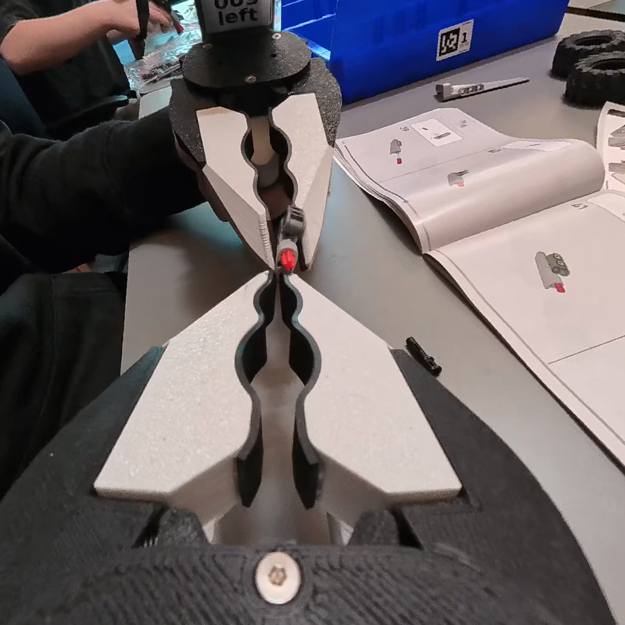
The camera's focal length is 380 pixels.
farther target (the spot at (459,333), the spot at (592,587)) = spot at (459,333)
lens-to-spot at (595,322) distance (mm) = 203
distance camera to the spot at (440,79) (mm) = 450
the spot at (459,333) / the spot at (94,447) distance (mm) = 186
